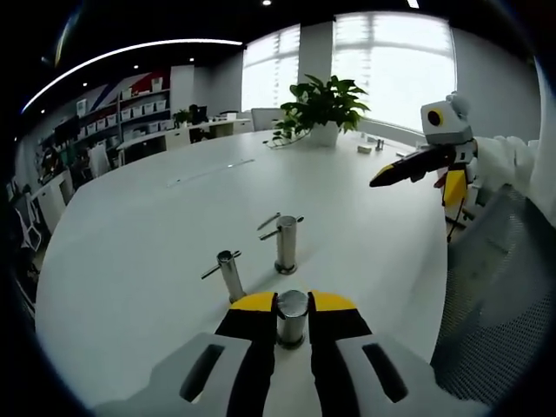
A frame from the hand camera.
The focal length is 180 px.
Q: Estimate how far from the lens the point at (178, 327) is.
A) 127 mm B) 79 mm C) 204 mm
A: A)
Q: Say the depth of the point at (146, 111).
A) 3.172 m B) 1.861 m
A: A)
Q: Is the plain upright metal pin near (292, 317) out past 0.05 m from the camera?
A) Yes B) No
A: A)
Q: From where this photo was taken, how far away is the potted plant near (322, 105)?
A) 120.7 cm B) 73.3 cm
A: B)
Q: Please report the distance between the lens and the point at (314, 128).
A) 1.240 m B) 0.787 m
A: B)
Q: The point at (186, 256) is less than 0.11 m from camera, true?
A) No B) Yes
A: A)
